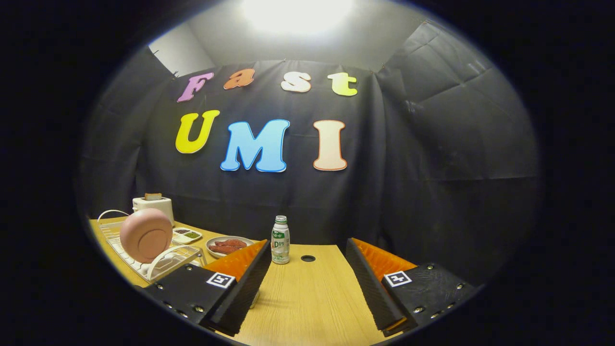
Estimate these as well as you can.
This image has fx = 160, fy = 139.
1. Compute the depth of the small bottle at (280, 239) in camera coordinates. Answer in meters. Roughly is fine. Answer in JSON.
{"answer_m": 0.46}
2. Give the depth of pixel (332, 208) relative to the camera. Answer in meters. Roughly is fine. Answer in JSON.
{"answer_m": 0.73}
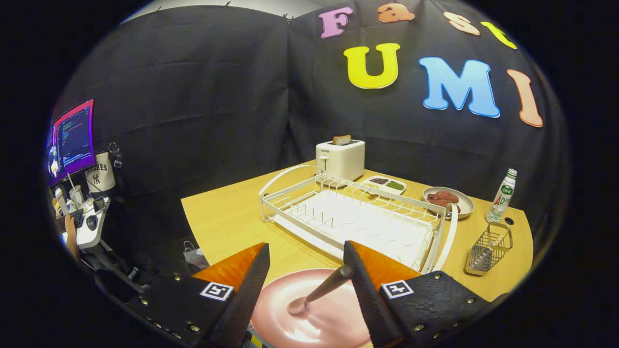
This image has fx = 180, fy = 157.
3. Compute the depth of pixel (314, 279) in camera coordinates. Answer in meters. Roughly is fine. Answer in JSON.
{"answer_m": 0.23}
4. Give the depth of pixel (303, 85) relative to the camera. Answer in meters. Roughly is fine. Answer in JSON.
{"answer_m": 1.03}
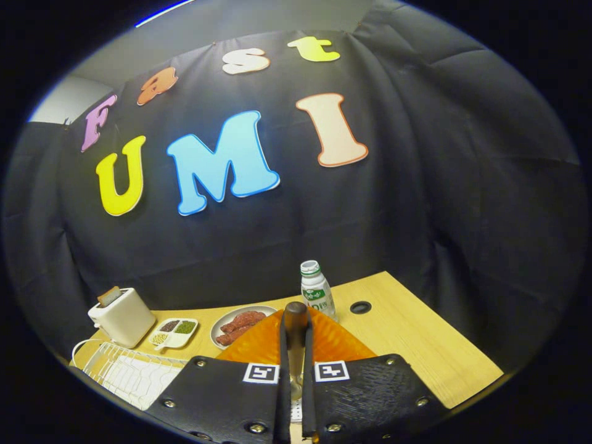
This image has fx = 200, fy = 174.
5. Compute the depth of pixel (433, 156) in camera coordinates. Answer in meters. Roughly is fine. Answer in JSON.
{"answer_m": 0.49}
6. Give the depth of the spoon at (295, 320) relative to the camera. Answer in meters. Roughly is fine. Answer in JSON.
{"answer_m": 0.10}
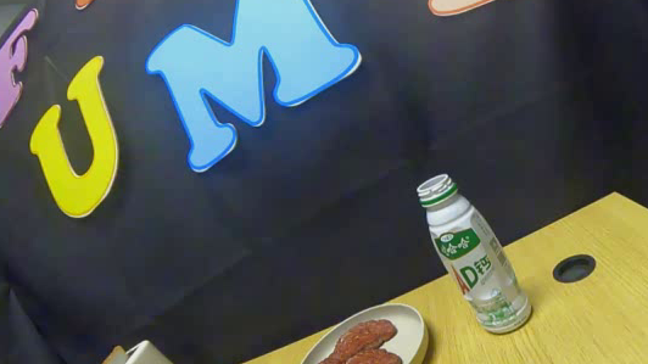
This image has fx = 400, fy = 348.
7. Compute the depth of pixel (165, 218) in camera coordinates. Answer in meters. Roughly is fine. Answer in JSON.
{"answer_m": 0.73}
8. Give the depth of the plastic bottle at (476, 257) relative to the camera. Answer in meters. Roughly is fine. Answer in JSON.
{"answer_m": 0.36}
